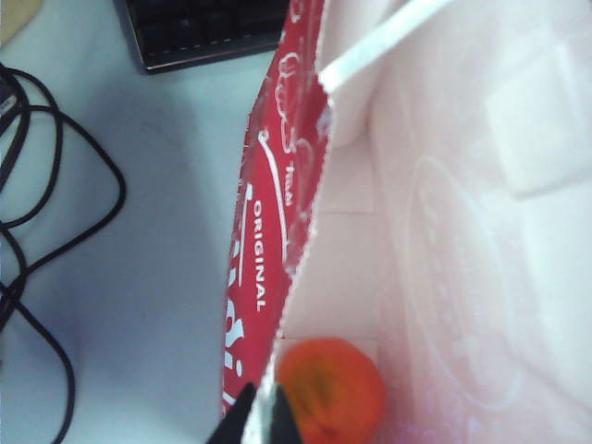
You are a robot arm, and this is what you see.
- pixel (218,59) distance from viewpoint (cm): 34.4
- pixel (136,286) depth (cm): 31.1
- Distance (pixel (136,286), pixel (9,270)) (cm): 8.5
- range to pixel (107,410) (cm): 29.5
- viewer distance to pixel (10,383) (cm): 28.5
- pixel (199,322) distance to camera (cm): 31.6
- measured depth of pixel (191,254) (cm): 32.2
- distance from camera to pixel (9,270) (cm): 29.5
